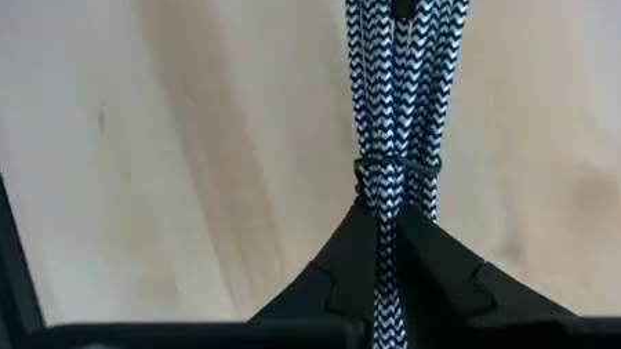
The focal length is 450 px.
Answer this for the image: pixel column 366, row 43 closer to the camera than pixel column 79, row 257?
[a] Yes
[b] No
Answer:
[a]
Distance from pixel column 206, row 261 to pixel column 213, row 93?
[a] 0.063 meters
[b] 0.106 meters
Answer:
[a]
Has pixel column 206, row 261 got more than 0.07 meters of space between it and the camera?
[a] Yes
[b] No
Answer:
[a]
From the viewpoint of this shot, is pixel column 301, row 31 under 0.1 meters away?
[a] Yes
[b] No
Answer:
[b]
Pick the nearer of pixel column 373, row 218 and pixel column 170, row 280.
[a] pixel column 373, row 218
[b] pixel column 170, row 280
Answer:
[a]
distance from camera to pixel column 213, row 93?
[a] 0.255 meters
[b] 0.169 meters
Answer:
[b]
